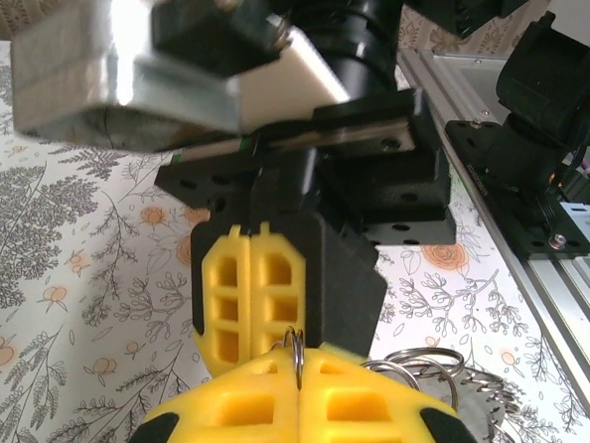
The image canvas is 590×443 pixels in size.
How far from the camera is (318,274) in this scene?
106 mm

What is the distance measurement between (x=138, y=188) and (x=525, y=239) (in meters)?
0.346

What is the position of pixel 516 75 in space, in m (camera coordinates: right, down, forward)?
(0.184, -0.121, 0.321)

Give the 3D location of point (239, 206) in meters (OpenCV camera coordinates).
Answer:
(-0.019, -0.005, 0.131)

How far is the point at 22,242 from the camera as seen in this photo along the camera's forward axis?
29.3 cm

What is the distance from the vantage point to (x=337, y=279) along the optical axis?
4.42 inches

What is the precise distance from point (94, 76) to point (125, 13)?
13 millimetres

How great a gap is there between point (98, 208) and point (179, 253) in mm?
87

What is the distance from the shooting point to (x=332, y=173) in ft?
0.403

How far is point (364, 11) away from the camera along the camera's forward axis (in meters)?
0.153

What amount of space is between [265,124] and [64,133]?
0.063 meters

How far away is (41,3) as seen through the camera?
52.4cm

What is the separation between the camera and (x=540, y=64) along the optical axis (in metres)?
0.306

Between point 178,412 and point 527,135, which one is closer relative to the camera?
point 178,412

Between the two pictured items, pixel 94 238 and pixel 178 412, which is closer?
pixel 178 412

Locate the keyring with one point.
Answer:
(294, 345)

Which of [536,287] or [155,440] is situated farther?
[536,287]

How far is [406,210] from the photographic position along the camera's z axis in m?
0.139
